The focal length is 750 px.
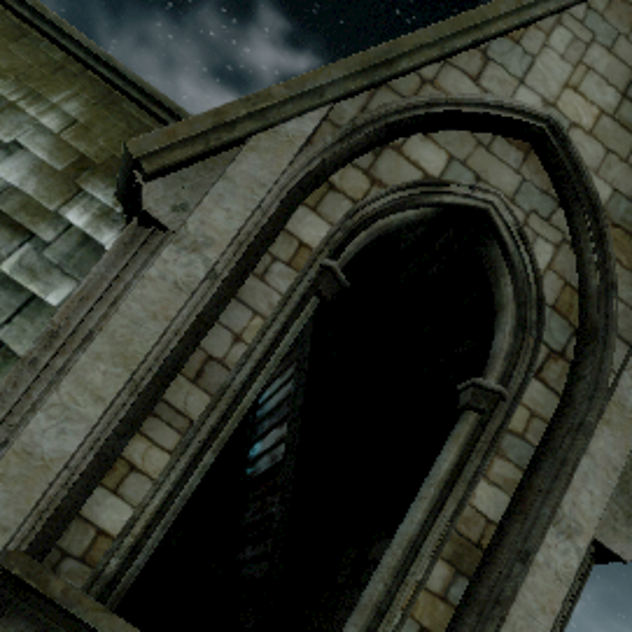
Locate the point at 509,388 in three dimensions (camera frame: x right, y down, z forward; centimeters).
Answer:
(161, 67, 662)

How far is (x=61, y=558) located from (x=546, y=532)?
3707 millimetres

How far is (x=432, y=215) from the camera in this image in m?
7.16

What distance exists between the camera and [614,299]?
704cm

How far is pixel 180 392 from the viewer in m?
5.49

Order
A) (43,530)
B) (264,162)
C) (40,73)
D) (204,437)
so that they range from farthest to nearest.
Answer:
1. (40,73)
2. (264,162)
3. (204,437)
4. (43,530)

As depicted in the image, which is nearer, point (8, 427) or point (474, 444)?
point (8, 427)

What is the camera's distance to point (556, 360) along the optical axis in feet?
22.4

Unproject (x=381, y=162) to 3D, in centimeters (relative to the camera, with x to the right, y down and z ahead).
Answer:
(51, -126, 695)

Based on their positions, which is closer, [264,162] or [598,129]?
[264,162]

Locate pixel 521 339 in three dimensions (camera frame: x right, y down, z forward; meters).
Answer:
(1.74, 0.26, 6.82)

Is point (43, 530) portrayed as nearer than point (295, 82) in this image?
Yes

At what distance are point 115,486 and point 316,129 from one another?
11.1 feet

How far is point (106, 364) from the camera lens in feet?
16.9

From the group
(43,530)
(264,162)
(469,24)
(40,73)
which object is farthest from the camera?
(40,73)

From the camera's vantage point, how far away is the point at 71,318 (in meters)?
5.49

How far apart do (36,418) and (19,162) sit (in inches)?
177

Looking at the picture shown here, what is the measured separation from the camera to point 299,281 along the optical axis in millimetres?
6192

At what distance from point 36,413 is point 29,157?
460cm

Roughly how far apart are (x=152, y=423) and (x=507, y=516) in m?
2.94

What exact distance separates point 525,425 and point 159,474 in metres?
3.15

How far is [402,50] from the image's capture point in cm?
707

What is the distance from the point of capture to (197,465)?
5.36 metres
